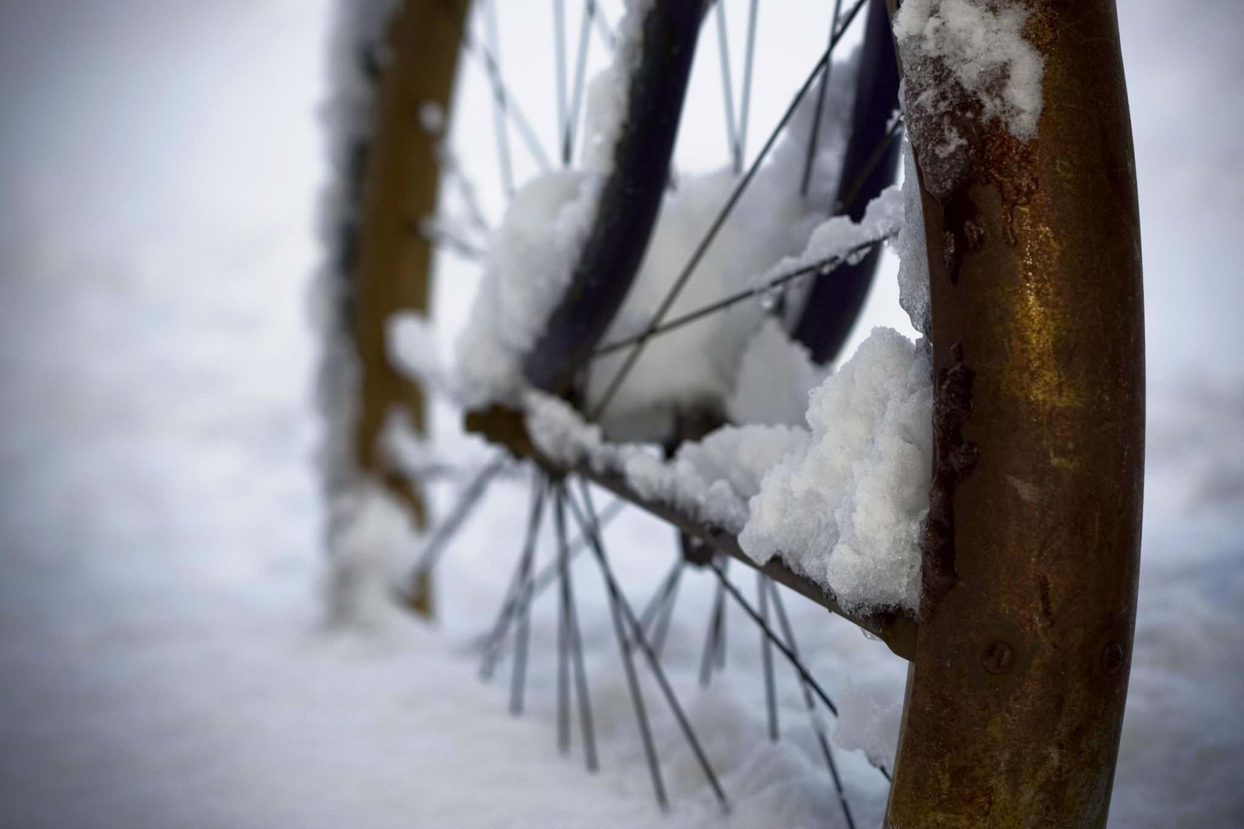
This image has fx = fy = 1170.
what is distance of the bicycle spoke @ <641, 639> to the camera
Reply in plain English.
Roughly 529 mm.
